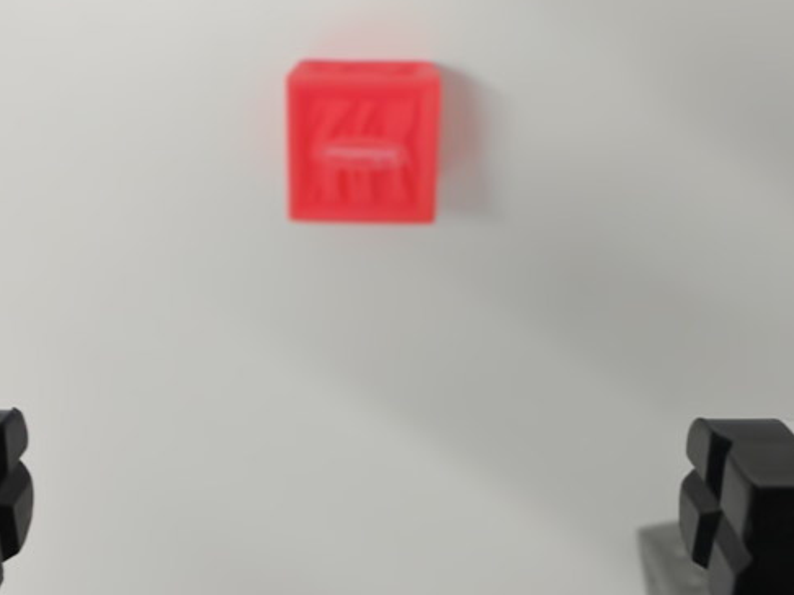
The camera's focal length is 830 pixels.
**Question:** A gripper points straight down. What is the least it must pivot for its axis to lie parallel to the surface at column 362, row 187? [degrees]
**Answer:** 89 deg

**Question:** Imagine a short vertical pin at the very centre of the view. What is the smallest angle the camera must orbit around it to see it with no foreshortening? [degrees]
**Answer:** 68 deg

